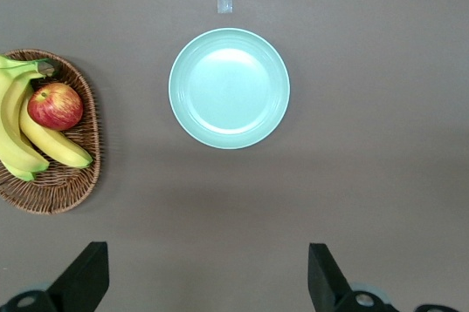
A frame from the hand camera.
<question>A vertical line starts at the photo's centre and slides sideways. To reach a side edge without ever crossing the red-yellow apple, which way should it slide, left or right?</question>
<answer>right</answer>
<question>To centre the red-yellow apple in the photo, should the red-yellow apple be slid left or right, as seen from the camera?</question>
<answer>right</answer>
